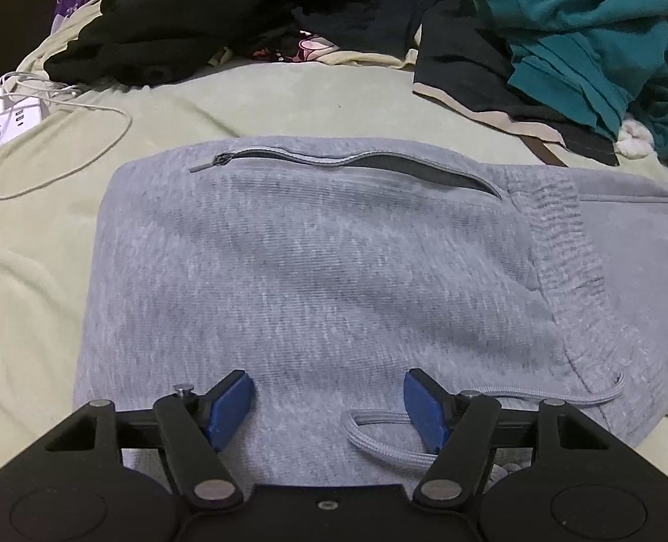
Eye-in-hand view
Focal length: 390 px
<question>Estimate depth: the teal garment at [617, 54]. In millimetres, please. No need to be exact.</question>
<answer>Its depth is about 341 millimeters.</answer>
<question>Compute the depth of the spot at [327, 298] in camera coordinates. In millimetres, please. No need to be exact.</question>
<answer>It's 158 millimeters away.</answer>
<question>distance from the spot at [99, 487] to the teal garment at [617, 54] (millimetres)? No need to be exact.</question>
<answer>The distance is about 605 millimeters.</answer>
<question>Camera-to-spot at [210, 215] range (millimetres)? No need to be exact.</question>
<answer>About 167 millimeters from the camera.</answer>
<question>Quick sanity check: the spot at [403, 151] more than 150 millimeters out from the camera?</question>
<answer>Yes.</answer>
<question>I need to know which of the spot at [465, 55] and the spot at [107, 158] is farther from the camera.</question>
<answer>Looks like the spot at [465, 55].</answer>
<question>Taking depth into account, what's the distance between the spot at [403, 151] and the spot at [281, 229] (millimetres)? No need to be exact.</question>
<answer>About 74 millimeters, straight-line.</answer>
